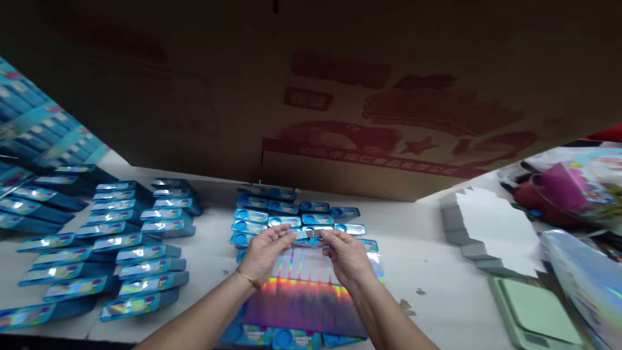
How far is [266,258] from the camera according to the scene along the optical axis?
27.0cm

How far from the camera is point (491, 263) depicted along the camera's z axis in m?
0.57

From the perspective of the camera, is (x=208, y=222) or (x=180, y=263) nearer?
(x=180, y=263)

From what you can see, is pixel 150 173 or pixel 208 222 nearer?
pixel 208 222

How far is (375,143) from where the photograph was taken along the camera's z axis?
38.6cm

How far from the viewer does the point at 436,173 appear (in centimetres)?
49.1

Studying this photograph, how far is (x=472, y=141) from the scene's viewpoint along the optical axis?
0.38 meters

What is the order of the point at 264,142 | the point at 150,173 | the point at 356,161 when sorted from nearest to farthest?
1. the point at 264,142
2. the point at 356,161
3. the point at 150,173

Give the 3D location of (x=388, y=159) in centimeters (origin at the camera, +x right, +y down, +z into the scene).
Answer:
(17.7, -4.7, 44.4)

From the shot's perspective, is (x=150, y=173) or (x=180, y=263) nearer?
(x=180, y=263)

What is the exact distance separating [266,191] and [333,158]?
0.21 m

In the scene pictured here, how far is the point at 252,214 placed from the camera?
16.63 inches

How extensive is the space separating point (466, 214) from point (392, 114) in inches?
21.93

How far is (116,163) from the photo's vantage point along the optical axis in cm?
51.2

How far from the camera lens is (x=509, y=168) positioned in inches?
39.91

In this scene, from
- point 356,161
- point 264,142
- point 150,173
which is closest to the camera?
point 264,142

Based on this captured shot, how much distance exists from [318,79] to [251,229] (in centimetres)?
40.9

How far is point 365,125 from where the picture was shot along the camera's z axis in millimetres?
339

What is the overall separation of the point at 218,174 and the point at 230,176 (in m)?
0.04

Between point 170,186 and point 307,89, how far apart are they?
447mm

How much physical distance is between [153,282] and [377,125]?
558 mm

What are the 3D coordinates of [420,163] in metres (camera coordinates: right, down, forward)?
(0.254, -0.036, 0.458)

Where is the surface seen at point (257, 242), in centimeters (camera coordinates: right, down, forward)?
(-9.2, 15.2, 29.3)
